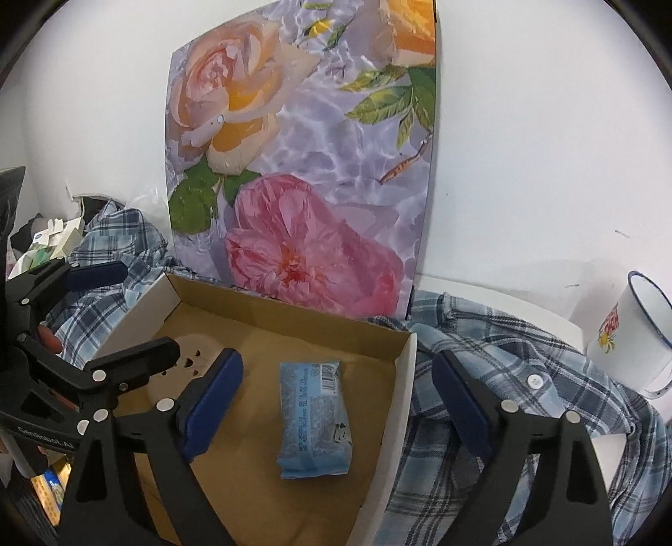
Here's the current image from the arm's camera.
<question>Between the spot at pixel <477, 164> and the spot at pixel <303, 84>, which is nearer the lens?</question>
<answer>the spot at pixel <303, 84></answer>
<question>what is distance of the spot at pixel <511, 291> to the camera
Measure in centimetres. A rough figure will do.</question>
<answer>about 25 centimeters</answer>
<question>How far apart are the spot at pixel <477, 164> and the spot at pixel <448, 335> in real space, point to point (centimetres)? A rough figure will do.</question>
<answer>about 15 centimeters</answer>
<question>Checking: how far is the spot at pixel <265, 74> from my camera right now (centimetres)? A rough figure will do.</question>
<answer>about 16 centimeters</answer>
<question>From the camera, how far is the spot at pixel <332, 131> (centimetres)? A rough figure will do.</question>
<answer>about 16 centimeters</answer>
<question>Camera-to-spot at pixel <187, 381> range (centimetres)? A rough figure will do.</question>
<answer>about 16 centimeters</answer>
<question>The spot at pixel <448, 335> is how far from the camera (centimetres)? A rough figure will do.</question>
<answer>about 17 centimeters</answer>
